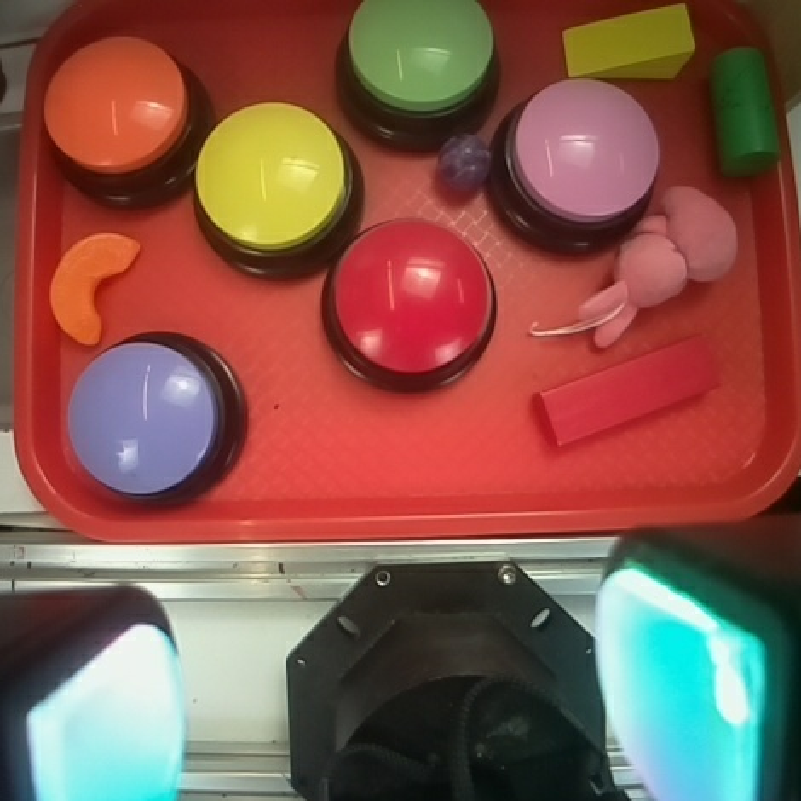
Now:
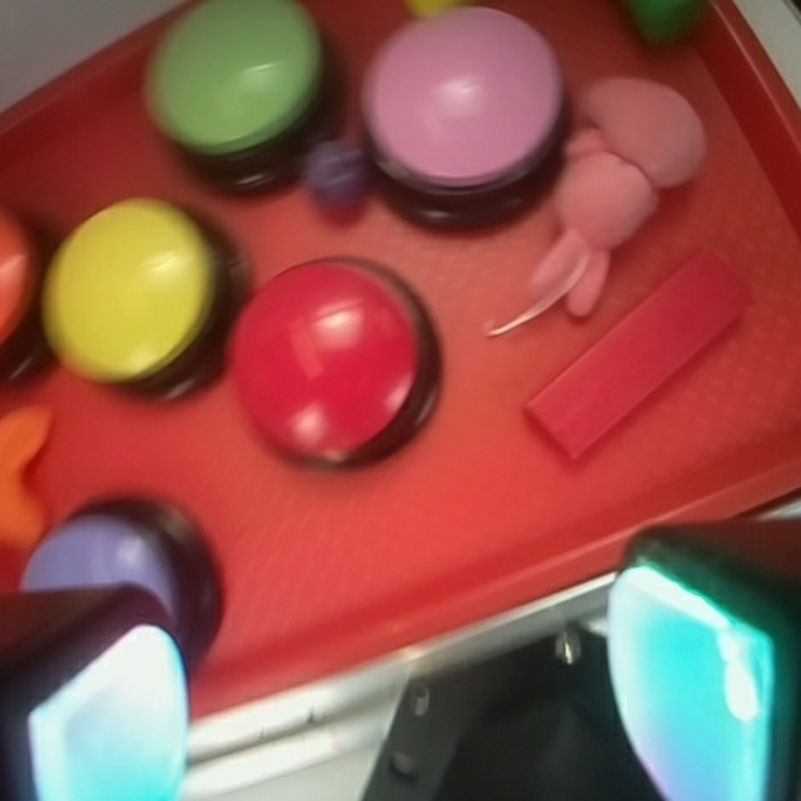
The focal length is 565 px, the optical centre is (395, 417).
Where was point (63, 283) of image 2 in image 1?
[214, 147]
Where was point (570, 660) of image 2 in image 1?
[506, 581]
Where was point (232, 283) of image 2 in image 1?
[350, 209]
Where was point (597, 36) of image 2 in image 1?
[689, 149]
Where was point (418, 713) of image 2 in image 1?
[375, 589]
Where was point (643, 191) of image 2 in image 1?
[681, 276]
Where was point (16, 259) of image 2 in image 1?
[171, 107]
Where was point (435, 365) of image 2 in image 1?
[486, 339]
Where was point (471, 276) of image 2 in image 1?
[531, 284]
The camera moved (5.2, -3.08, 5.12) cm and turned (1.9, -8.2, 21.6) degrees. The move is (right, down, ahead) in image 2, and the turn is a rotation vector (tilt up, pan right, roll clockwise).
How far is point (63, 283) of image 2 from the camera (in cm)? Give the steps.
In image 1: (214, 147)
Lens distortion: too large to triangulate
Depth ≈ 23.3 cm
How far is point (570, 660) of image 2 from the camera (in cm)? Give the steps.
In image 1: (506, 581)
Lens distortion: small
Corrected for the turn = (506, 581) rotated by (-1.9, 8.2, -21.6) degrees = (653, 538)
Shift in y = 538 - 660 = -122 px
Pixels from centre = 538 - 417 = 121 px
Depth = (focal length * move down - pixels from centre * move ahead) / shift = (565 * (-3.08) - 121 * 5.12) / (-122) = (-1740.2 - 619.52) / (-122) = -2359.72 / (-122) = 19.3 cm
